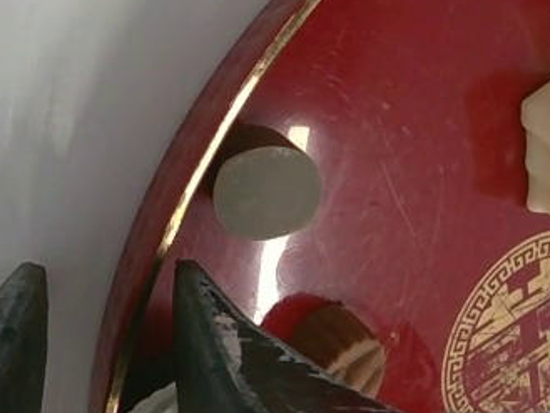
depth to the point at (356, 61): 16.4 centimeters
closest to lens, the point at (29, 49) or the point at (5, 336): The point at (5, 336)
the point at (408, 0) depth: 16.7 centimeters
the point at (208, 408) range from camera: 9.0 centimeters
